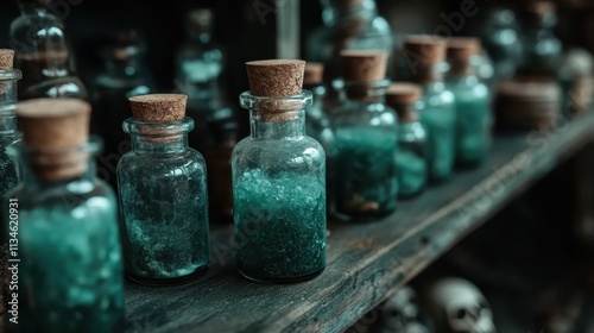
size check: the small glass vial located at column 279, row 178 or the teal granular substance located at column 164, row 220, which wins?
=> The small glass vial.
how wide would u say the green powder inside bottle located at column 279, row 225 is
[m]
=> It's about 0.039 meters across.
Quick question, how long is the bottle mouth located at column 276, row 102 (m)?
=> close to 0.031 meters
Is the small glass vial located at column 279, row 178's width bigger than 0.016 meters? (Y/N)
=> Y.
How much is the width of the cork stopper located at column 56, row 136 (m)?
=> 0.030 meters, roughly.
distance camera the cork stopper located at column 56, row 136
[m]
=> About 0.357 meters from the camera.
